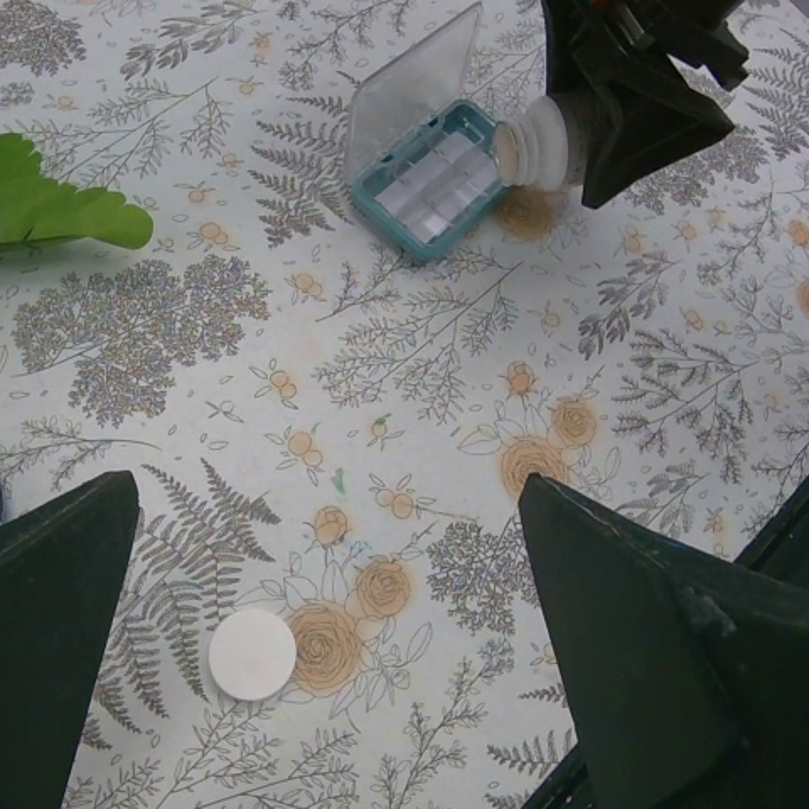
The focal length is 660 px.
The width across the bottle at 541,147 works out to 49 mm.
